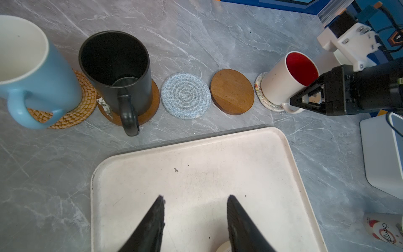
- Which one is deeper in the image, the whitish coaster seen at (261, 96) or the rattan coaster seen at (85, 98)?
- That's the whitish coaster.
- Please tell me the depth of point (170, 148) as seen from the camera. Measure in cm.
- Close to 26.0 cm.
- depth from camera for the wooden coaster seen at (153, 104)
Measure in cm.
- About 27.2 cm from the camera.
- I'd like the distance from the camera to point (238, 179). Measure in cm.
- Looks like 27.6 cm.
